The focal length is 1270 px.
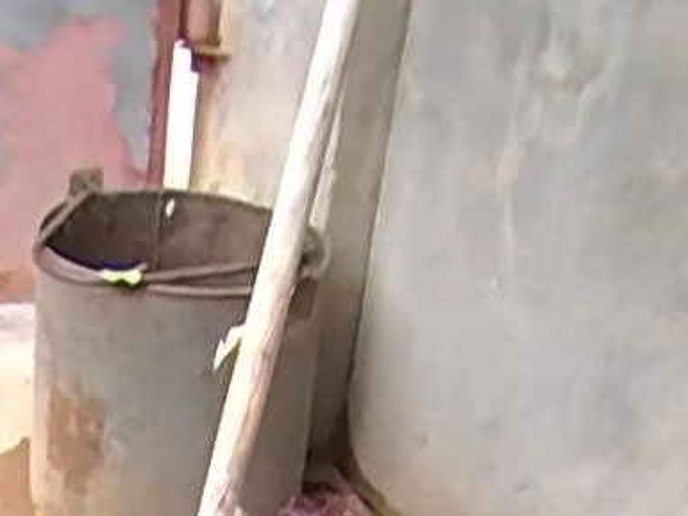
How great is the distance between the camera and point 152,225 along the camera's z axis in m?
1.207

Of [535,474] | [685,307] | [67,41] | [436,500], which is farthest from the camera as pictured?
[67,41]

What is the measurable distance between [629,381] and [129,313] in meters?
0.394

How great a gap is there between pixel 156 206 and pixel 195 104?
229mm

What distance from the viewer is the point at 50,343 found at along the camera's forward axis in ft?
3.484

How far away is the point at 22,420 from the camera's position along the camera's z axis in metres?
1.297

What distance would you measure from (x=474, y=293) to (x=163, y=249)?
0.307 meters

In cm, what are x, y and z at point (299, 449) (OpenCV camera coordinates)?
(-3.9, 16.9, 111.8)

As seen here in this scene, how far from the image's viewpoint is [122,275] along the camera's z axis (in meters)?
0.993

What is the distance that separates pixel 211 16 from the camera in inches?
53.29

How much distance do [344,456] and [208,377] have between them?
0.249 meters

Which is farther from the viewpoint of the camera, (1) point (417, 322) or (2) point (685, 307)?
(1) point (417, 322)

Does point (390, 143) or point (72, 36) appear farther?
point (72, 36)

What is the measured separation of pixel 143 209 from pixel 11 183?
0.199 metres

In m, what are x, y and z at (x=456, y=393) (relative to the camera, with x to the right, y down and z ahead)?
(0.098, 0.118, 1.113)

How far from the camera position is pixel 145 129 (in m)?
1.358

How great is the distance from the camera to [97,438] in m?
1.045

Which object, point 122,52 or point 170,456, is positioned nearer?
point 170,456

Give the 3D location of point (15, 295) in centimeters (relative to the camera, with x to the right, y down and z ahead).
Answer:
(-35.1, 4.0, 134.6)

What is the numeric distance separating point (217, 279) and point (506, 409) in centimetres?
26.2

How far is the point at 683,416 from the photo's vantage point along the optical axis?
2.817 ft

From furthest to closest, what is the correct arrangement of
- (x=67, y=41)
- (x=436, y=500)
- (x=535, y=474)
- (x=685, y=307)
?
1. (x=67, y=41)
2. (x=436, y=500)
3. (x=535, y=474)
4. (x=685, y=307)

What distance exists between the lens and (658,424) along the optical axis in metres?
0.880
